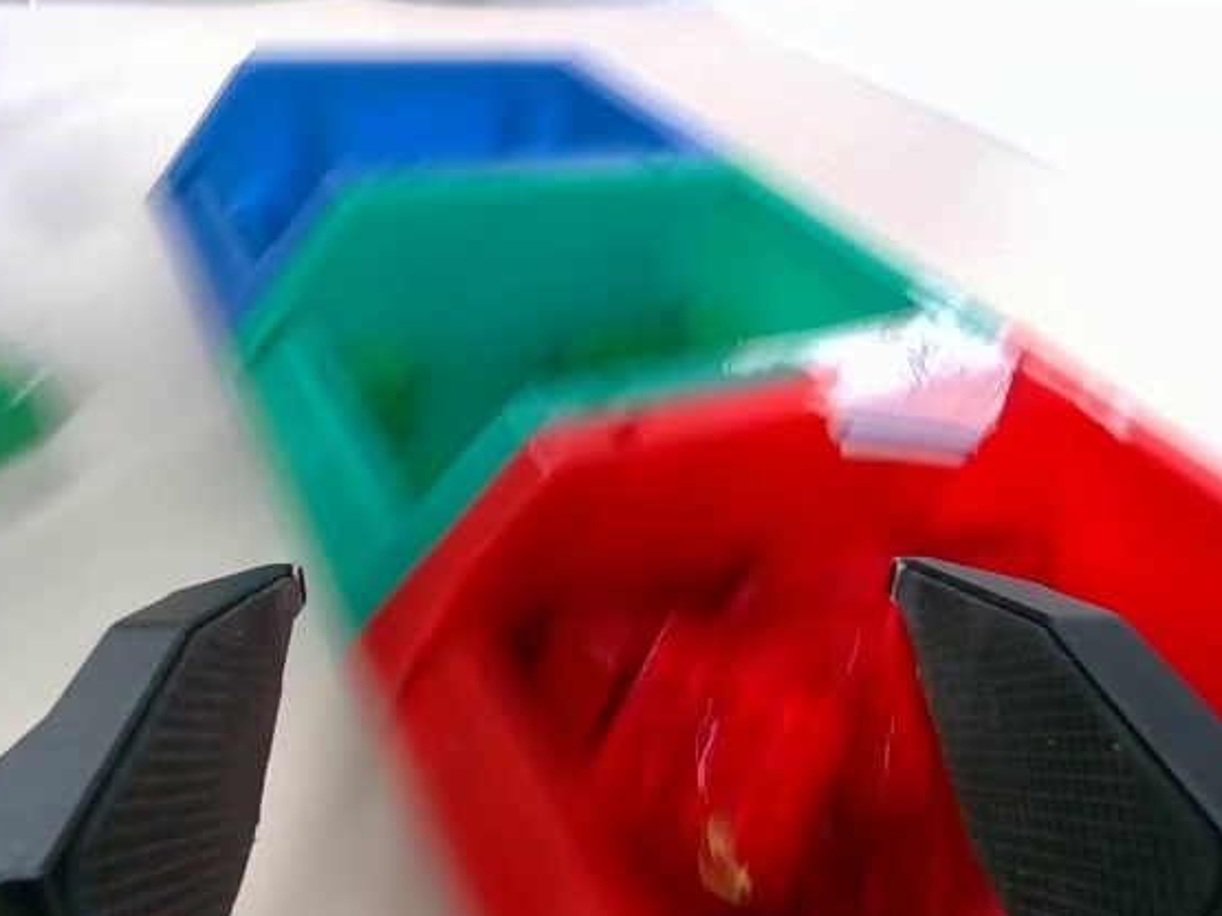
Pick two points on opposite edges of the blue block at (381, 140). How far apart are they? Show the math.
Physical span ≈ 17.7 cm
Edges: (166, 220), (581, 66)
Apparent span = √((581 - 166)² + (220 - 66)²) = 443 px
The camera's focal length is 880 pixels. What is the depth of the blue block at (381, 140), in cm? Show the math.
Depth = focal length × physical span / apparent span = 880 × 17.7 / 443 = 35.2 cm
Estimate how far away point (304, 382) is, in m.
0.225
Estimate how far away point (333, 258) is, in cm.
23.7
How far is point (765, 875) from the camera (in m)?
0.138
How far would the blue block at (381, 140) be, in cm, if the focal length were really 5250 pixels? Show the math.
Depth = focal length × physical span / apparent span = 5250 × 17.7 / 443 = 209.8 cm
